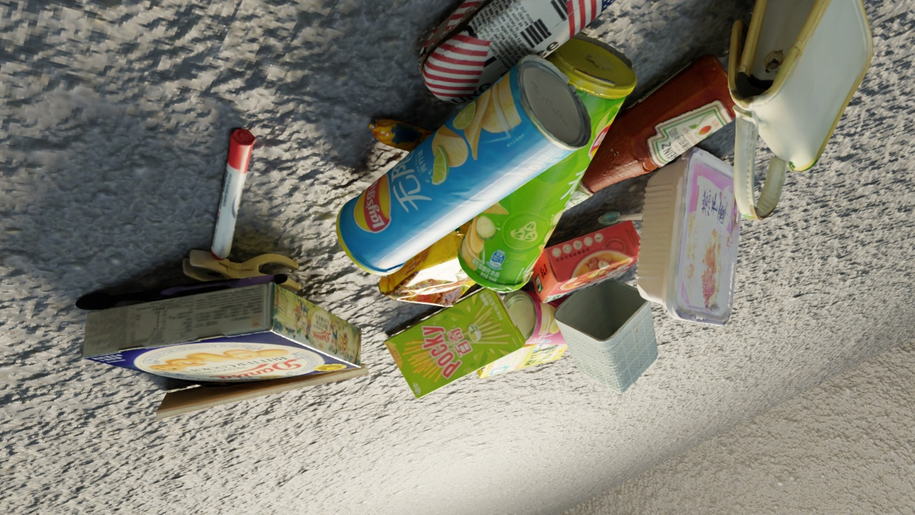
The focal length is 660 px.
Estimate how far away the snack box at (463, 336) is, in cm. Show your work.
Edges: (401, 373), (510, 316)
Physical span across the view ≈ 15.1 cm
Apparent span = √((510 - 401)² + (373 - 316)²) = 123 px
Distance = focal length × physical span / apparent span = 660 × 15.1 / 123 = 81.0 cm
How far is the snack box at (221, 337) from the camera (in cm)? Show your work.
Edges: (83, 357), (347, 322)
Physical span across the view ≈ 24.9 cm
Apparent span = √((347 - 83)² + (357 - 322)²) = 266 px
Distance = focal length × physical span / apparent span = 660 × 24.9 / 266 = 61.8 cm
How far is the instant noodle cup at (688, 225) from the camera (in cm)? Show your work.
Edges: (698, 147), (680, 319)
Physical span across the view ≈ 18.3 cm
Apparent span = √((698 - 680)² + (319 - 147)²) = 173 px
Distance = focal length × physical span / apparent span = 660 × 18.3 / 173 = 69.8 cm
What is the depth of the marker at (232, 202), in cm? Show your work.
Edges: (245, 129), (216, 257)
Physical span across the view ≈ 10.3 cm
Apparent span = √((245 - 216)² + (257 - 129)²) = 131 px
Distance = focal length × physical span / apparent span = 660 × 10.3 / 131 = 51.9 cm
